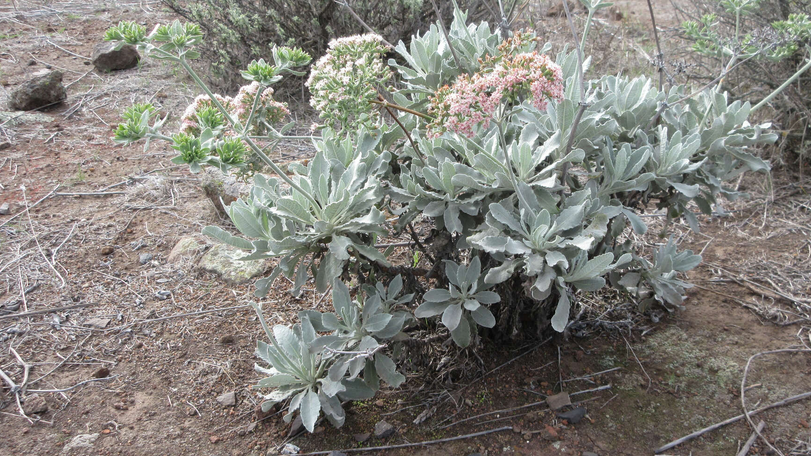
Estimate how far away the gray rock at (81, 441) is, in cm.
219.5
